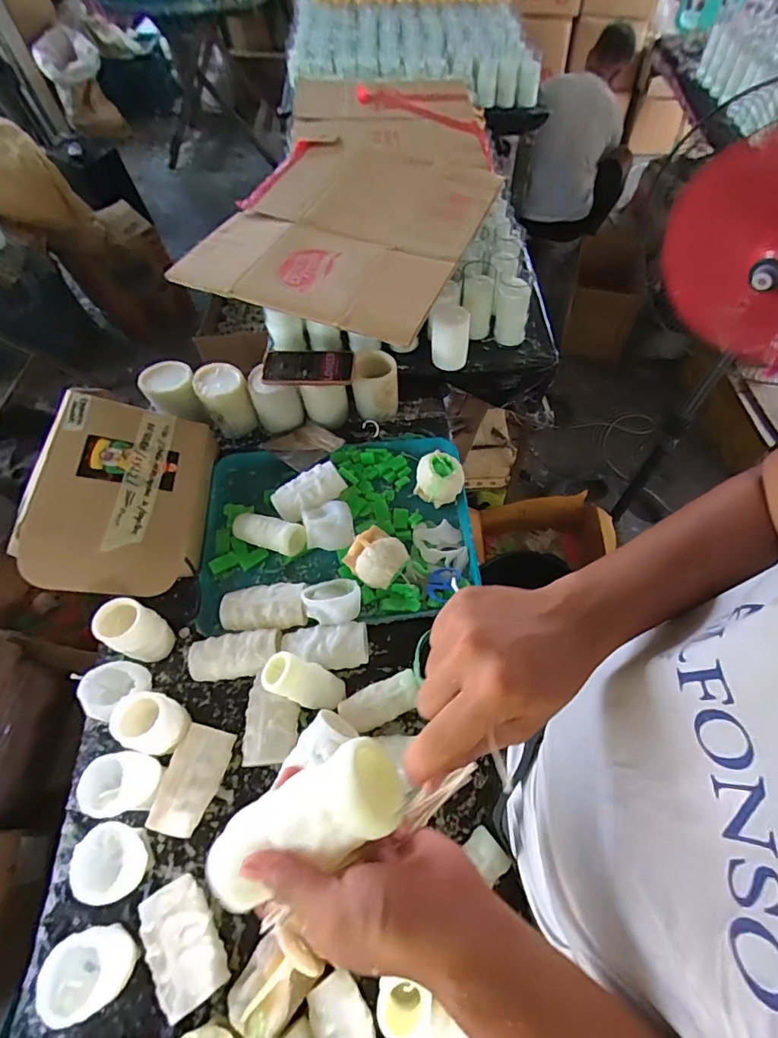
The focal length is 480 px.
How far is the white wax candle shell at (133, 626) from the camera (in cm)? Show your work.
Opposite edges: (97, 609), (172, 651)
True size ≈ 11.8 cm
Size in the image = √((172 − 97)² + (651 − 609)²) = 86 px
Depth = focal length × true size ÷ size in the image = 480 × 11.8 ÷ 86 = 65.9 cm
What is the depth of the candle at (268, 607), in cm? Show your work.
Opposite edges: (218, 610), (304, 608)
True size ≈ 12.9 cm
Size in the image = √((304 − 218)² + (610 − 608)²) = 86 px
Depth = focal length × true size ÷ size in the image = 480 × 12.9 ÷ 86 = 72.0 cm
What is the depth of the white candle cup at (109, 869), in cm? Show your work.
Opposite edges: (107, 821), (107, 906)
True size ≈ 9.8 cm
Size in the image = 906 − 821 = 85 px
Depth = focal length × true size ÷ size in the image = 480 × 9.8 ÷ 85 = 55.3 cm
